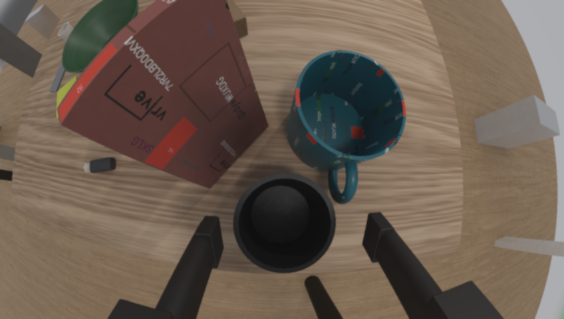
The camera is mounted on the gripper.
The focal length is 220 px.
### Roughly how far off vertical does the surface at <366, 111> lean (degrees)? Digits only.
0

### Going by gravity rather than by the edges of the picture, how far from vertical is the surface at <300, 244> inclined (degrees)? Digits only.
5

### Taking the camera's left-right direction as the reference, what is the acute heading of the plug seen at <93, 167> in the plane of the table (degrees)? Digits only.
7

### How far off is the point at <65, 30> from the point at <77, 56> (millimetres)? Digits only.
146

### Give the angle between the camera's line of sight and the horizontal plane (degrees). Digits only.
81

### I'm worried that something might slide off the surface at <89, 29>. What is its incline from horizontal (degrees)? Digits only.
53

